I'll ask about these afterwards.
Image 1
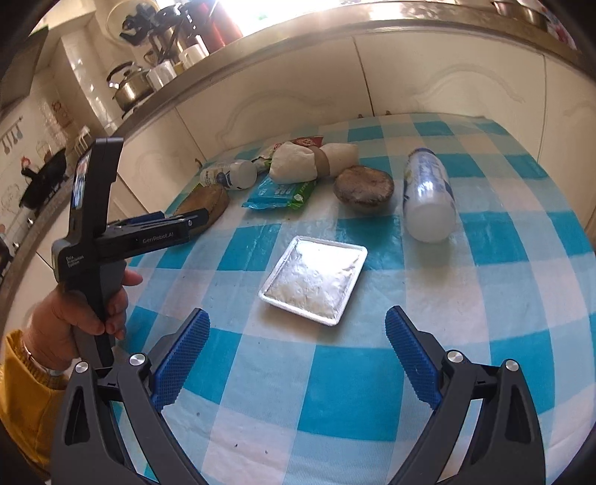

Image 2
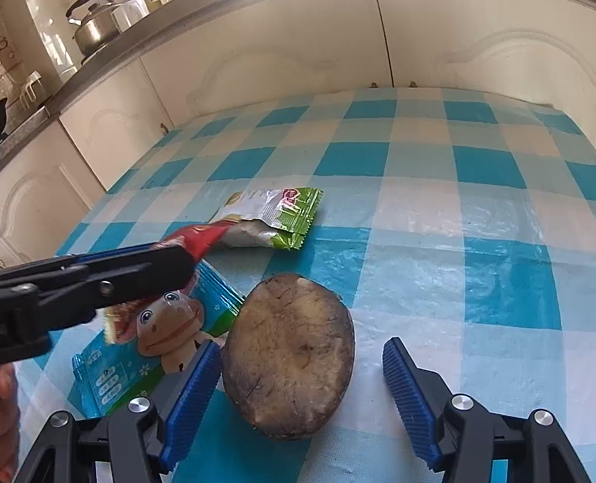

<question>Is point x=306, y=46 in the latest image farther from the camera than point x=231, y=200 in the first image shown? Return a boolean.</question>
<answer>true</answer>
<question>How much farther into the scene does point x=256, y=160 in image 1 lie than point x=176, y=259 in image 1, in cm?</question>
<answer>4.3 cm</answer>
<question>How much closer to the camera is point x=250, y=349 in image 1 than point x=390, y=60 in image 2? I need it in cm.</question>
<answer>17.6 cm</answer>
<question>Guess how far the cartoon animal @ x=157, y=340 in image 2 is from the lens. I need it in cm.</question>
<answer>14.1 cm</answer>
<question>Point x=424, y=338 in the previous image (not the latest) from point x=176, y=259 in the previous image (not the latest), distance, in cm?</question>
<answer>26.3 cm</answer>
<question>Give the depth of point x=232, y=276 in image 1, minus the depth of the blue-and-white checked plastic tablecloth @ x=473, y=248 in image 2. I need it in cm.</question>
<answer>5.3 cm</answer>
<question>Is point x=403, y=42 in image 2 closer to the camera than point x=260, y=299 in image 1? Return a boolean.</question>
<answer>false</answer>
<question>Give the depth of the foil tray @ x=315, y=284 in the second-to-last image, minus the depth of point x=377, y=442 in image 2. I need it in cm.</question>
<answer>6.0 cm</answer>
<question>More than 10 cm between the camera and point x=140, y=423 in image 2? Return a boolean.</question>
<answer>false</answer>
